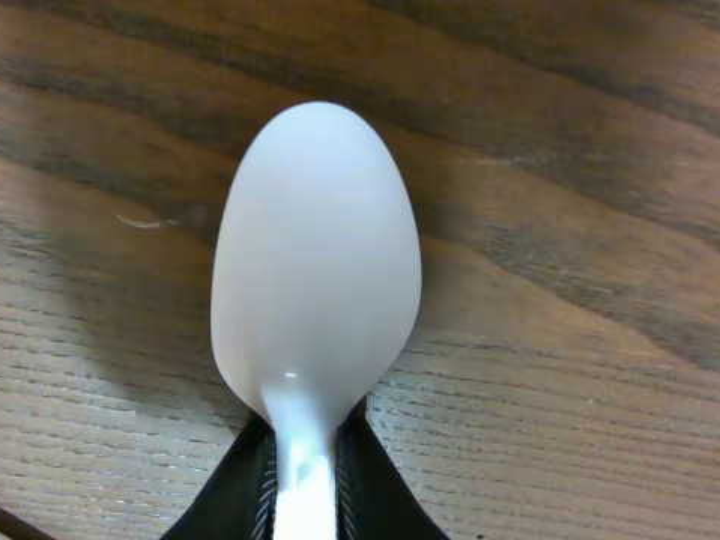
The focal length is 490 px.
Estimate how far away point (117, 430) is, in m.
0.095
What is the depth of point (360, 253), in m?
0.075
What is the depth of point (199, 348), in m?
0.086
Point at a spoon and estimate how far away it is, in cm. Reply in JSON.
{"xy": [316, 282], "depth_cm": 7.6}
